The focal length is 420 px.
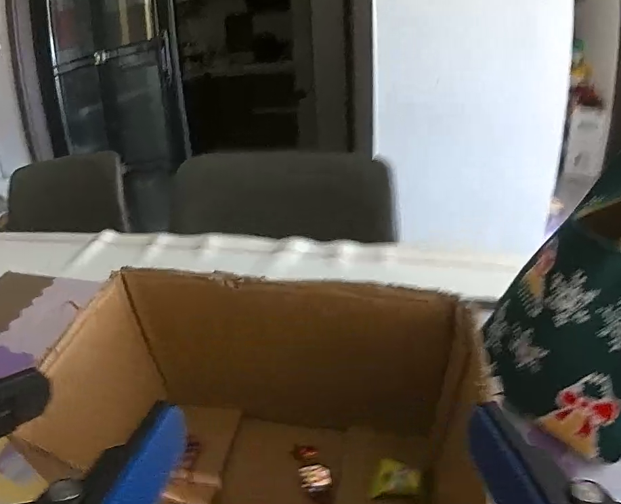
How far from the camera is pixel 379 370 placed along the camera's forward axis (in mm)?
270

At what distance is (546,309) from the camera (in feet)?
0.836

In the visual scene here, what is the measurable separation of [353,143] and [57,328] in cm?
109.1

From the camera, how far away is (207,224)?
676 millimetres

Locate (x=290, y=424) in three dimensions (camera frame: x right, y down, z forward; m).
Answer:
(-0.017, 0.142, 0.324)

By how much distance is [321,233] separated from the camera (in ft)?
2.102

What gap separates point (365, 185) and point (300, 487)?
0.452 metres

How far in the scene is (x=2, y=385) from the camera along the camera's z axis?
10.9 centimetres

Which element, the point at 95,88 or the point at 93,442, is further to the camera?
the point at 95,88

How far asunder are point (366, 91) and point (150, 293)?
1.102m

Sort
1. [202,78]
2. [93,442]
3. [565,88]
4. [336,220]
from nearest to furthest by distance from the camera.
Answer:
[93,442]
[336,220]
[565,88]
[202,78]

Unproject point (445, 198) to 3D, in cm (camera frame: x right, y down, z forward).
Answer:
(44.4, -18.1, 132.2)

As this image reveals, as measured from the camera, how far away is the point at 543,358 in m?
0.264

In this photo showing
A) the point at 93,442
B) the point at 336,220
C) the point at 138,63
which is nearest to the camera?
the point at 93,442

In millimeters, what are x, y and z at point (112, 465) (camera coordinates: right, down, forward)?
(-45, 47, 77)

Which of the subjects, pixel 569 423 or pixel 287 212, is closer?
pixel 569 423

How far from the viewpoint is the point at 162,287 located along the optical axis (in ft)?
0.899

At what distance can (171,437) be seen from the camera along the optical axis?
0.327ft

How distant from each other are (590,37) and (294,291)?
3.990 meters

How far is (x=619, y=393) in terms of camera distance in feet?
0.743

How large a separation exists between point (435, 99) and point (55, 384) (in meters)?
1.228

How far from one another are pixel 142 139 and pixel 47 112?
22.21 inches

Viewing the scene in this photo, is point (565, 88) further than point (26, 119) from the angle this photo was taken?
No
